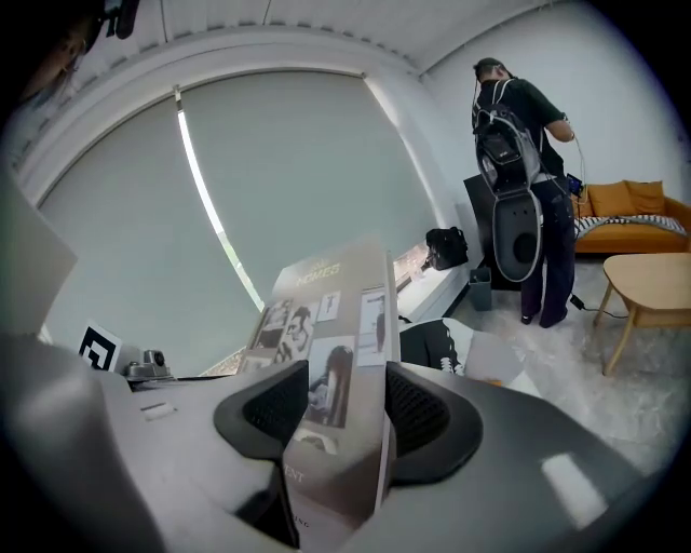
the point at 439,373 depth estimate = 6.7 centimeters.
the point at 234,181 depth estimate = 72.0 centimeters.
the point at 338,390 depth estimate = 9.4 centimeters.
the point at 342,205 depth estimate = 102.9 centimeters.
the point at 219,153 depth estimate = 65.5 centimeters.
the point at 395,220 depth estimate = 125.3 centimeters.
